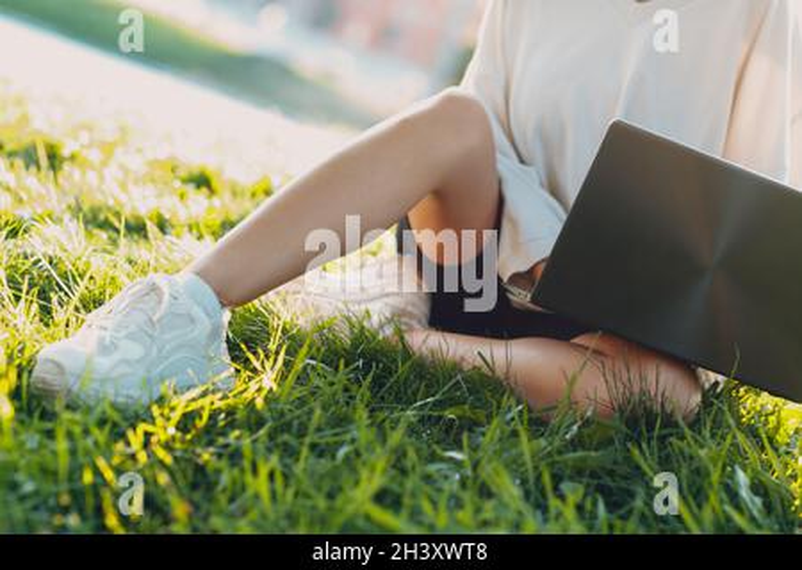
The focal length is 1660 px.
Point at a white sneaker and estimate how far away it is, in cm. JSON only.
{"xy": [141, 346], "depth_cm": 192.8}
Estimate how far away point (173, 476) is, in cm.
179.6
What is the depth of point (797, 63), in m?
2.272
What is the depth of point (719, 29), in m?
2.245
